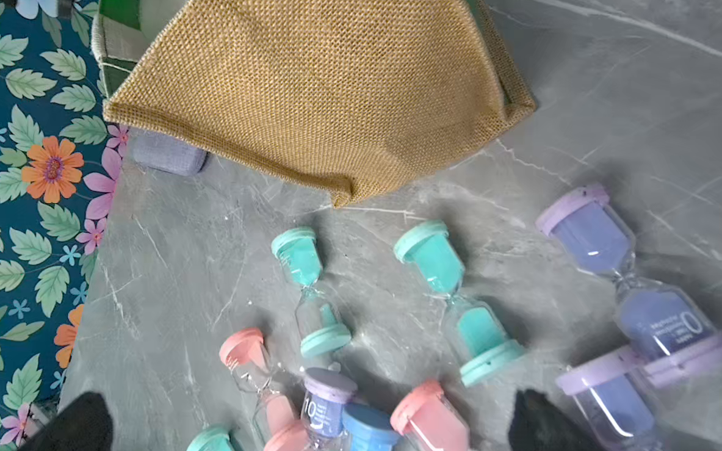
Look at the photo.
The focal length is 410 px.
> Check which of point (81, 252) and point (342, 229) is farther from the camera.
Point (81, 252), I'd say.
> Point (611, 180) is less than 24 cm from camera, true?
No.
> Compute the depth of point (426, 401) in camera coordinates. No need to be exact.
About 30 cm.
